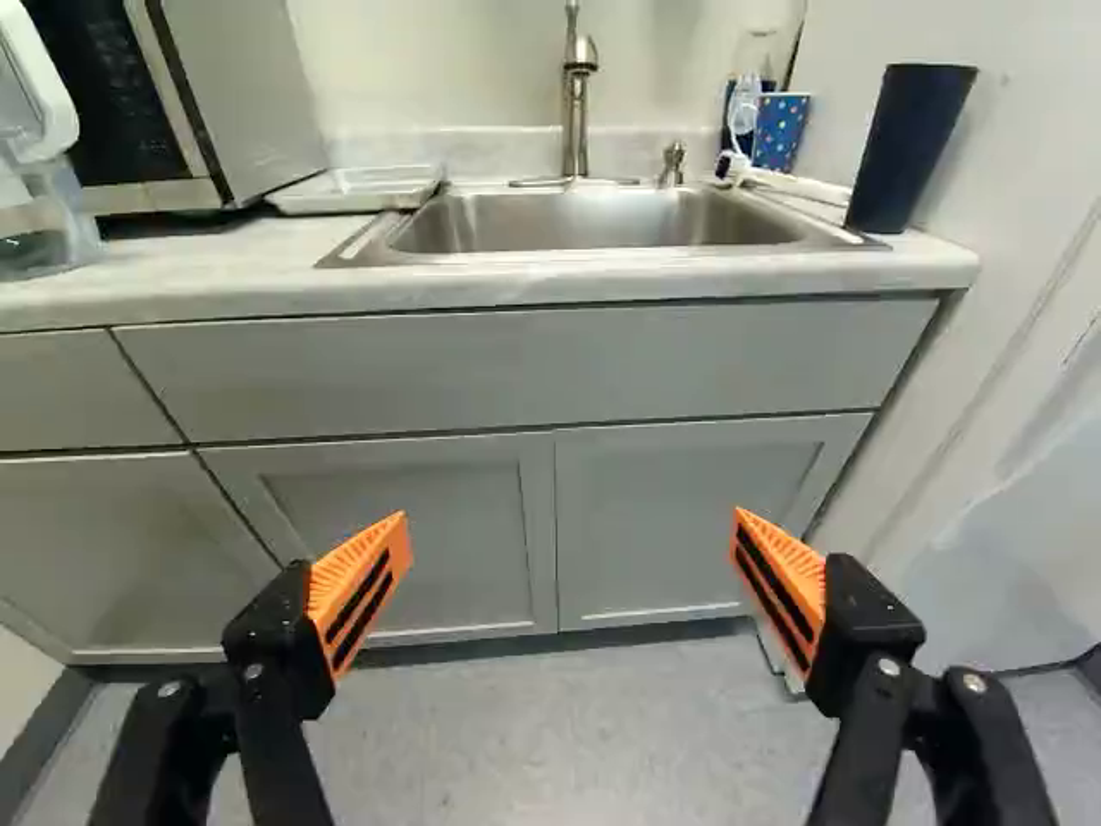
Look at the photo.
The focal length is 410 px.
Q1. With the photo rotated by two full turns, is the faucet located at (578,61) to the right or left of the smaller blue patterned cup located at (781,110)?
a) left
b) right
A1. a

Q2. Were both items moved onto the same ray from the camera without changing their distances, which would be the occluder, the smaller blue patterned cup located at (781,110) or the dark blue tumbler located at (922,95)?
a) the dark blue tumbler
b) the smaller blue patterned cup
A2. a

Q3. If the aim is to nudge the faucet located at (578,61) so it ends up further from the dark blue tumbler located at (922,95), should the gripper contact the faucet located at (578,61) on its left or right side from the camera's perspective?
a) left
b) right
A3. b

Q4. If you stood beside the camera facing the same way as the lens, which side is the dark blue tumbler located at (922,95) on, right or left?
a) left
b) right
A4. b

